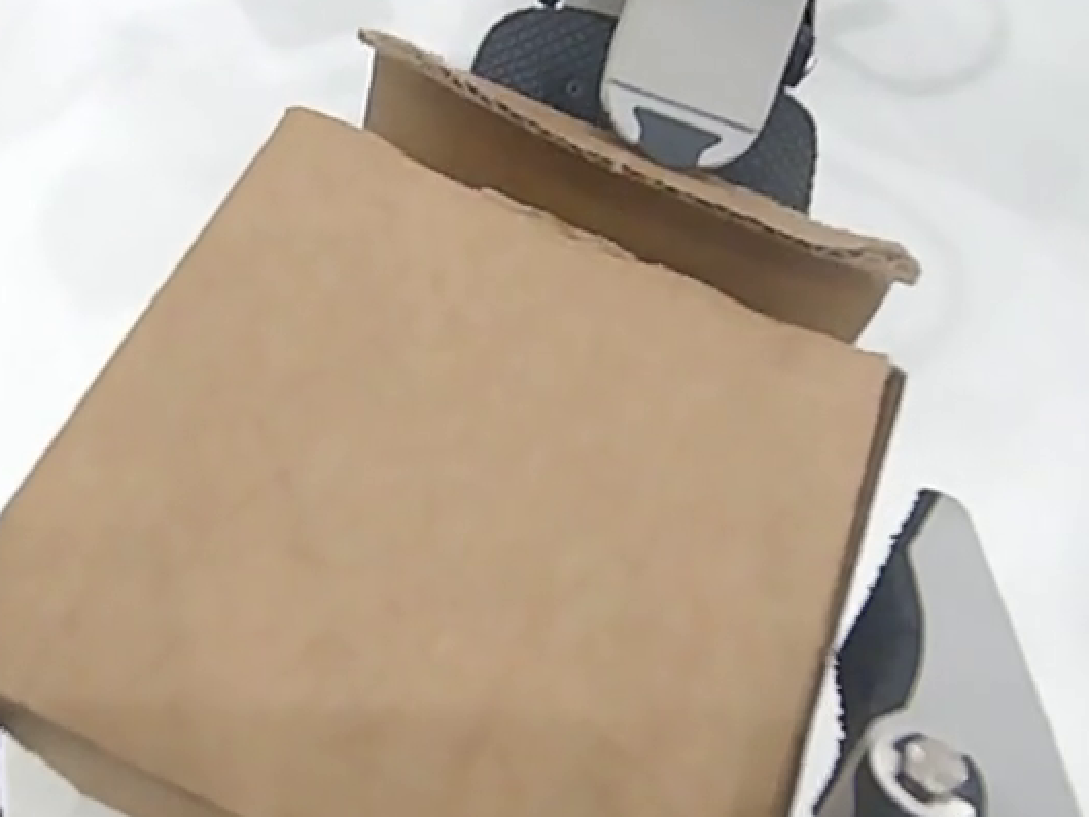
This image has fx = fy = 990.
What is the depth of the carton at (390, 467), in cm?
10.8
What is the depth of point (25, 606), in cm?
9.6
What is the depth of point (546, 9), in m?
0.17
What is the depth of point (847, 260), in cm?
12.9
